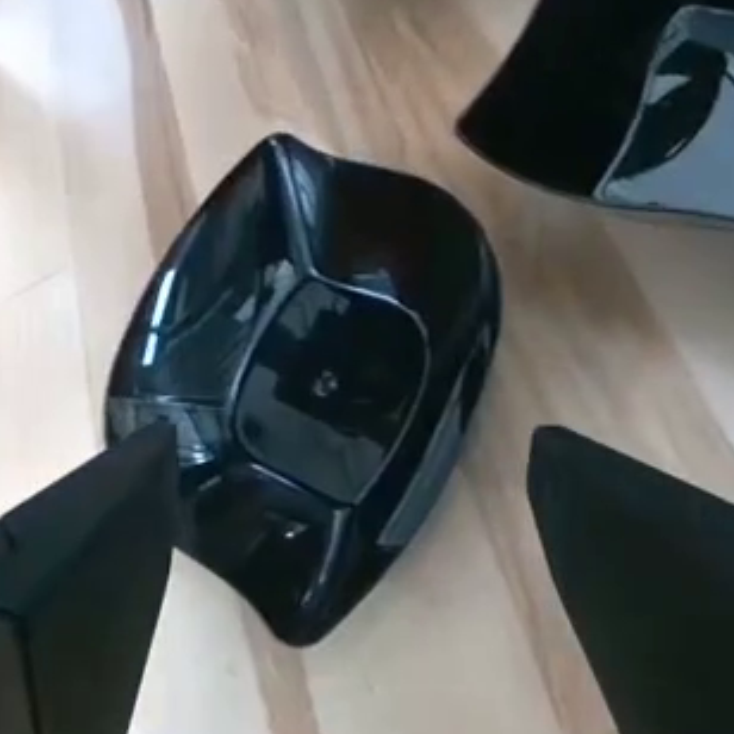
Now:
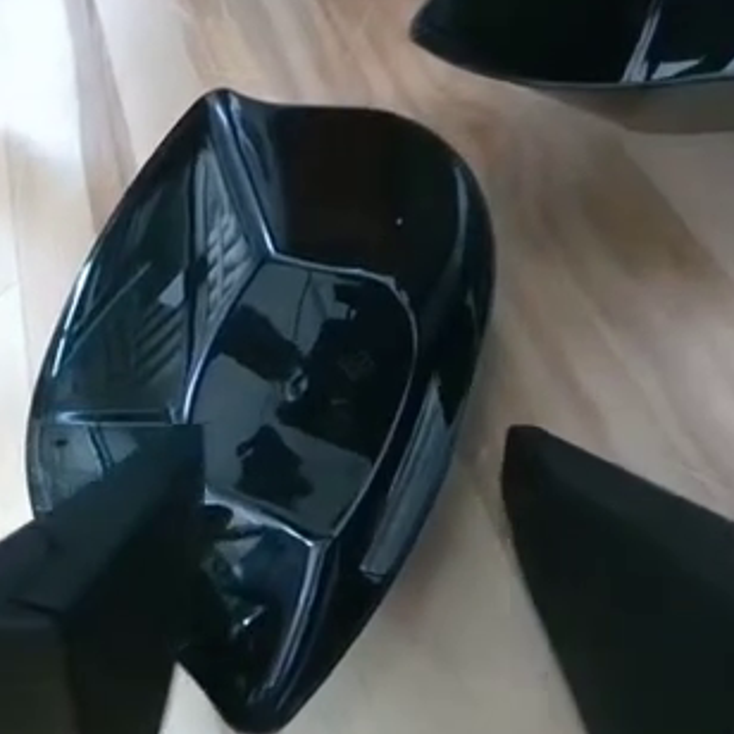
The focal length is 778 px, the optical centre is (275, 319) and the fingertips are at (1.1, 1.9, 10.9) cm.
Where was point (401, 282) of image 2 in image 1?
[423, 316]
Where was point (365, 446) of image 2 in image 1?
[382, 438]
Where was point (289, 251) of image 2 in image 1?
[328, 274]
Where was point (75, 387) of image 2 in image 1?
[172, 377]
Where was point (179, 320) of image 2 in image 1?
[244, 330]
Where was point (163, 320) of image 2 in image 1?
[235, 331]
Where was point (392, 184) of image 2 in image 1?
[423, 239]
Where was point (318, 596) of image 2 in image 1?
[342, 549]
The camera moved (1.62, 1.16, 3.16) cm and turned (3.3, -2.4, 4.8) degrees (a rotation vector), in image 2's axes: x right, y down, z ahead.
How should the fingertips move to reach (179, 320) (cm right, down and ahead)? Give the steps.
Same point in image 1: (244, 330)
Lens distortion: small
Without the rotation = (244, 330) rotated by (-3.3, 2.4, -4.8) degrees = (279, 376)
Disparity in x = 279 − 179 = 100 px
Pixels from centre = 279 − 275 = 4 px
Depth = (focal length × move right − pixels from centre × move ahead) ÷ disparity = (778 × 1.62 − 4 × 3.16) ÷ 100 = (1260.36 − 12.64) ÷ 100 = 1247.72 ÷ 100 = 12.5 cm
Right of the camera = (x − centre x) × depth ÷ focal length = (179 − 275) × 12.5 ÷ 778 = -1.5 cm
Down from the camera = (y − centre y) × depth ÷ focal length = (320 − 319) × 12.5 ÷ 778 = 0.0 cm
From the fingertips = (right, down, depth) − fingertips = (-1.5, 0.0, 12.5) − (1.1, 1.9, 10.9) = (-2.6, -1.9, 1.6) cm
Between the fingers? no
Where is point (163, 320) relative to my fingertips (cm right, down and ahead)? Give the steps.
Same point in image 1: (235, 331)
Lens distortion: small
Without the rotation = (235, 331) rotated by (-3.3, 2.4, -4.8) degrees = (271, 378)
Disparity in x = 271 − 163 = 108 px
Pixels from centre = 271 − 275 = -4 px
Depth = (focal length × move right − pixels from centre × move ahead) ÷ disparity = (778 × 1.62 − (-4) × 3.16) ÷ 108 = (1260.36 − (-12.64)) ÷ 108 = 1273 ÷ 108 = 11.8 cm
Right of the camera = (x − centre x) × depth ÷ focal length = (163 − 275) × 11.8 ÷ 778 = -1.7 cm
Down from the camera = (y − centre y) × depth ÷ focal length = (320 − 319) × 11.8 ÷ 778 = 0.0 cm
From the fingertips = (right, down, depth) − fingertips = (-1.7, 0.0, 11.8) − (1.1, 1.9, 10.9) = (-2.8, -1.9, 0.9) cm
Between the fingers? maybe
